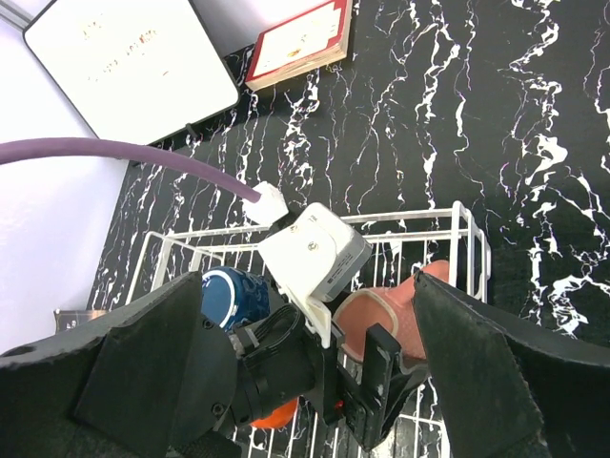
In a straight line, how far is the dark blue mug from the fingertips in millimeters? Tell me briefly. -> Approximately 248 millimetres.
